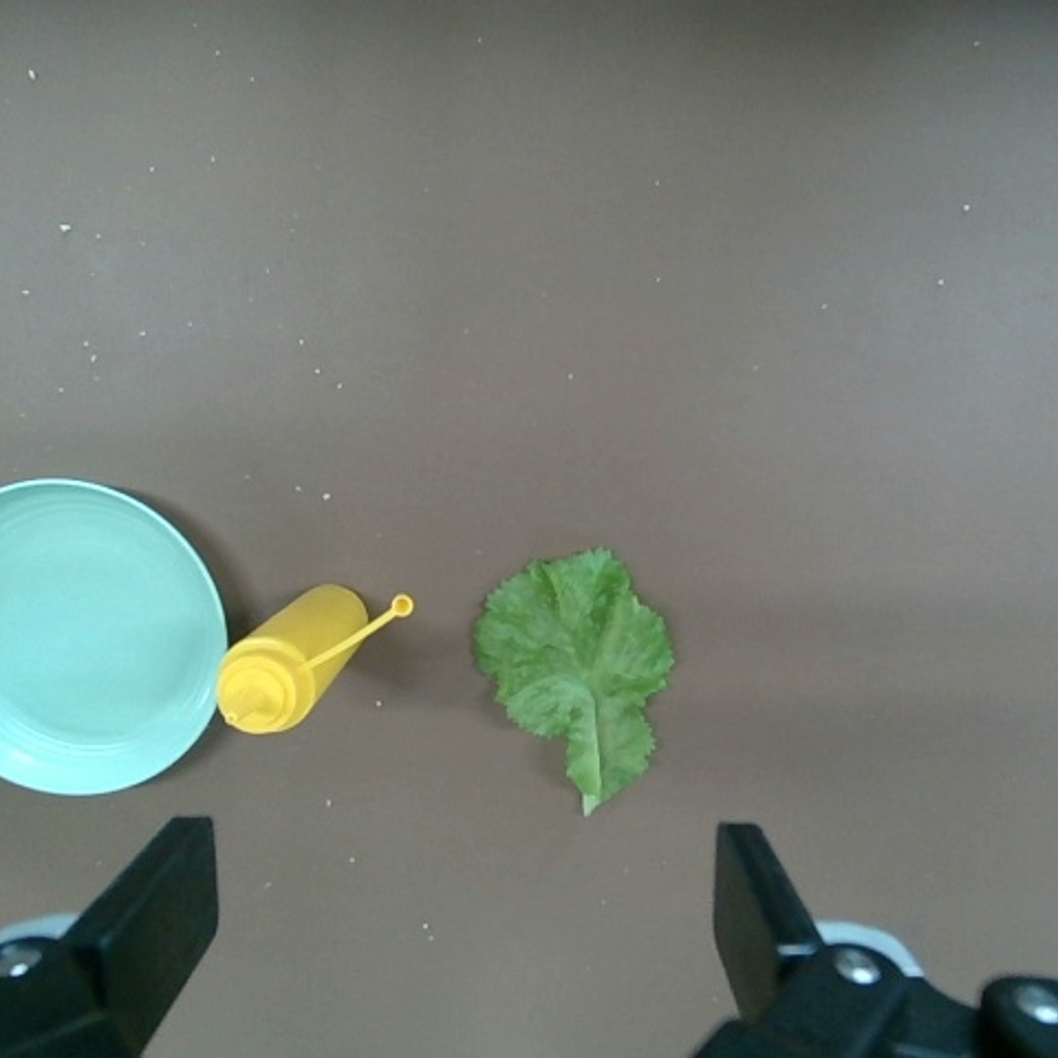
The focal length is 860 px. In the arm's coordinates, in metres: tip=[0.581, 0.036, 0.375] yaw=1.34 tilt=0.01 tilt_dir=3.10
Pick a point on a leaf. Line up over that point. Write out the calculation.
Leaf: pixel (576, 655)
Where the gripper would land: (509, 567)
Gap right in the image ≈ 0.042 m
Gap up in the image ≈ -0.056 m
Image right, in the arm's axes = (cos(yaw), sin(yaw)) = (cos(1.34), sin(1.34)) = (0.229, 0.973)
Image up, in the arm's axes = (-sin(yaw), cos(yaw)) = (-0.973, 0.229)
Move = gap right · image right + gap up · image up = 0.042 · (0.229, 0.973) + (-0.056) · (-0.973, 0.229) = (0.064, 0.028) m
Target = tip + move = (0.581, 0.036) + (0.064, 0.028) = (0.645, 0.064) m
Length of the move = √(0.064² + 0.028²) = 0.070 m
Lined up already (within 0.02 m)? 0.070 ≥ 0.02, so no
